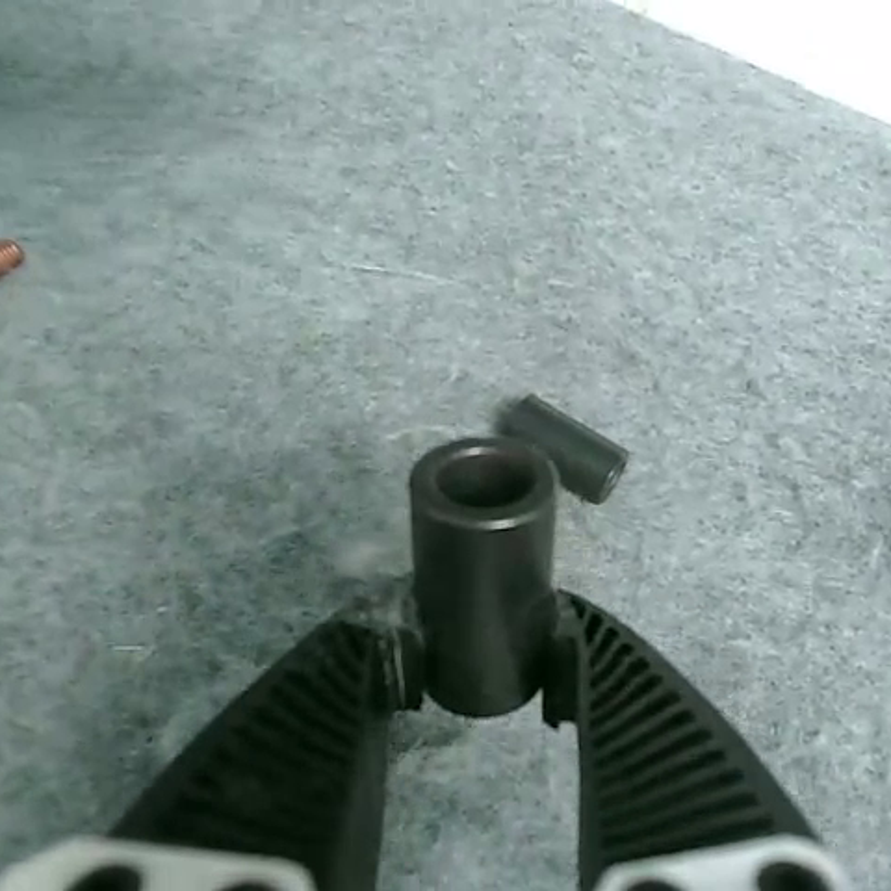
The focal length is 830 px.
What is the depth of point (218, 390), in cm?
24.3
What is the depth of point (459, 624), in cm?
10.1
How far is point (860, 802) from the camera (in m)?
0.202
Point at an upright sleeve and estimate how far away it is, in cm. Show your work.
Location: (481, 539)
Opposite edges: (413, 576), (552, 576)
Span in pixels = 552 - 413 = 139 px
Actual span ≈ 1.7 cm
Depth = focal length · actual span / span in pixels = 830 · 1.7 / 139 = 10.2 cm
